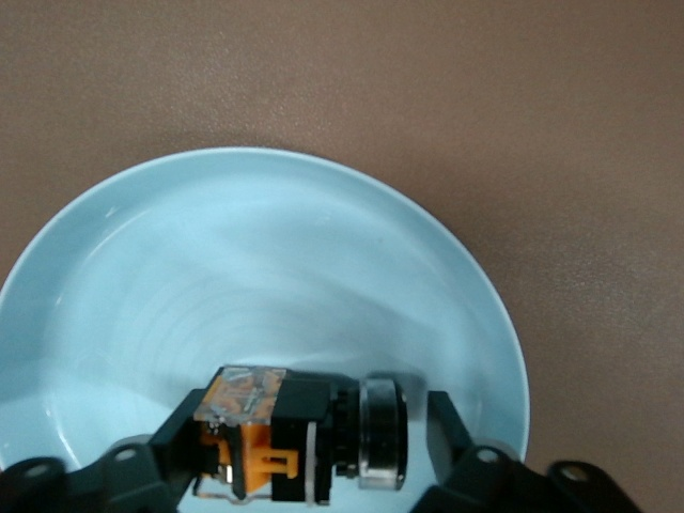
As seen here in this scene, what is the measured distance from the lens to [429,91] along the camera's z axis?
0.14 meters

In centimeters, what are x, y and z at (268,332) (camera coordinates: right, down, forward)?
(-2.8, 2.6, 15.0)

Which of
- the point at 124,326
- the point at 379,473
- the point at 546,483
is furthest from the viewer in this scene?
the point at 124,326

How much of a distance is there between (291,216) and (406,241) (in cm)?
3.9

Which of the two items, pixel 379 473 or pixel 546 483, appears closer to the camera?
pixel 546 483

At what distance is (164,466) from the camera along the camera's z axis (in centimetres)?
11.3

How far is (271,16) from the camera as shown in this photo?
0.431ft

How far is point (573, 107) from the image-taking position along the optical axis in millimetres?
134

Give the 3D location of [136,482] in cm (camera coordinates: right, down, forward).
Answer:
(-4.7, 5.0, 9.3)

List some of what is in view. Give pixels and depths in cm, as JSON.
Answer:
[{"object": "blue plate", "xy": [258, 268], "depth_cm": 14.5}]

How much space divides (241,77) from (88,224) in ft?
0.23

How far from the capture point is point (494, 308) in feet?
0.43

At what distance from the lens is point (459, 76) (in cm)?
13.3

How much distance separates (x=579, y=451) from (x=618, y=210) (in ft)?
0.31

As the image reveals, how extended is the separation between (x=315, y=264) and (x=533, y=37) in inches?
3.99

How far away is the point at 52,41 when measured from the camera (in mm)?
135

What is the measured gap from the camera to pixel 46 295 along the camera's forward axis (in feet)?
0.46

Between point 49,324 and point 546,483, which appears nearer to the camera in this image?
point 546,483
